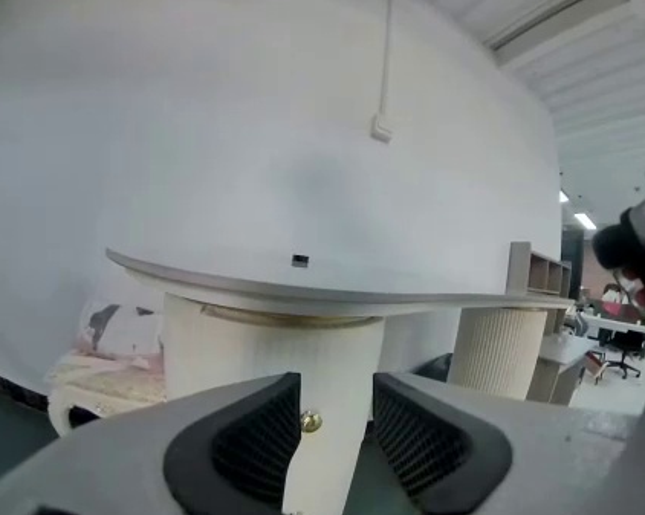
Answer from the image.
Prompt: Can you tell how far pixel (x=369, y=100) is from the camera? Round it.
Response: 86 cm.

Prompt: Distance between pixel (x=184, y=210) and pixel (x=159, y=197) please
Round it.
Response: 9 cm.

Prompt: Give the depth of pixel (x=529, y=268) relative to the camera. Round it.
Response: 104 cm.

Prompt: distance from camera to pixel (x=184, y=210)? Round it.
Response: 67 cm.

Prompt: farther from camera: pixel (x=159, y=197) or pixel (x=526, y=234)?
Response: Pixel (x=526, y=234).

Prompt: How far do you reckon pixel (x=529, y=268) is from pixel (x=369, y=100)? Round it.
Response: 125 cm.

